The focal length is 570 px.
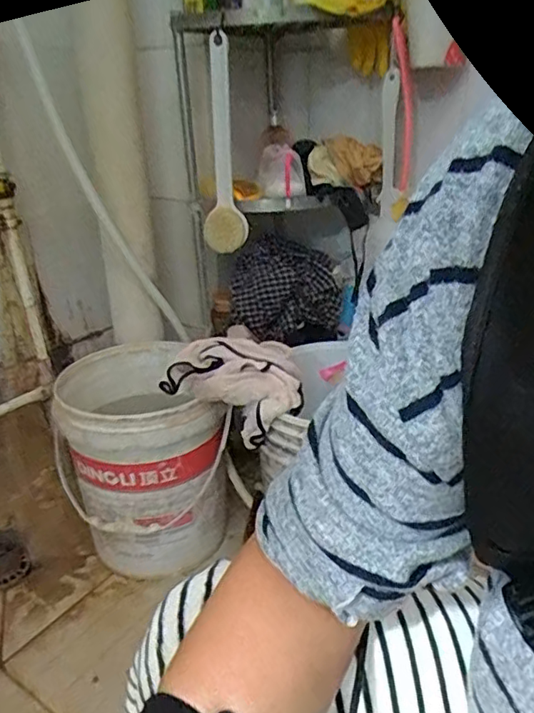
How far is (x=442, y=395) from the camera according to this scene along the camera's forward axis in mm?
242

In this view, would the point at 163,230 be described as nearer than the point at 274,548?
No

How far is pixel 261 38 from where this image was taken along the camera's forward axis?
1.12 meters

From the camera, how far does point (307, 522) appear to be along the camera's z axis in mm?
311

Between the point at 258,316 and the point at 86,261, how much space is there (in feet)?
1.51

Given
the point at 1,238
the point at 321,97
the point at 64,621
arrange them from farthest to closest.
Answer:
the point at 321,97 → the point at 1,238 → the point at 64,621

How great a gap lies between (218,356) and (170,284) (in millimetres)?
426

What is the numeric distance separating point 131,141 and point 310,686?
1.04m

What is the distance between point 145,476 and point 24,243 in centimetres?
51.3

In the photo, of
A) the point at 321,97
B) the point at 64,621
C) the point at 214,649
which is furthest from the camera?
the point at 321,97

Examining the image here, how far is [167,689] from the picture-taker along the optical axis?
0.30m

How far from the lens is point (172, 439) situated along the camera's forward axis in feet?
3.01

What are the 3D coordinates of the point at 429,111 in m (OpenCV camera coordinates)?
(0.314, -0.474, 1.097)

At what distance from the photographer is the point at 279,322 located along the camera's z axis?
112.5 cm

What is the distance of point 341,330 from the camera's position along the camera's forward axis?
120.3cm

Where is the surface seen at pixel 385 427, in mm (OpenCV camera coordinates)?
(55, 33, 264)

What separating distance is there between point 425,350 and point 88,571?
102.4 cm

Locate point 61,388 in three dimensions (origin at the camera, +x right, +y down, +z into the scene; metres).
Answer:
(-0.369, 0.057, 1.016)

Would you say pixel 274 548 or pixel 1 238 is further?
pixel 1 238

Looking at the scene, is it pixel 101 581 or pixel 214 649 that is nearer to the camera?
pixel 214 649

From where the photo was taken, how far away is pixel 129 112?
1.08 meters

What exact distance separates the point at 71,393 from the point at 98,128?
48.0 cm

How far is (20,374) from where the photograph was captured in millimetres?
1209
